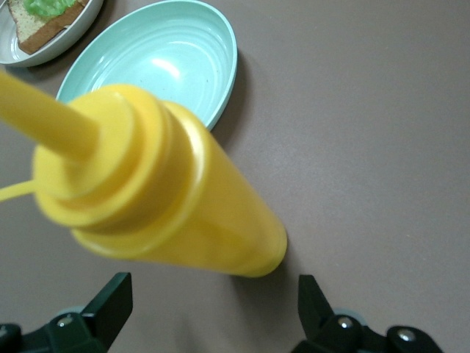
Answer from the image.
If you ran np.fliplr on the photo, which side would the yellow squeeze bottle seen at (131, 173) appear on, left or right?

Right

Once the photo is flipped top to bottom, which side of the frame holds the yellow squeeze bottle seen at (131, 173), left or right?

Left

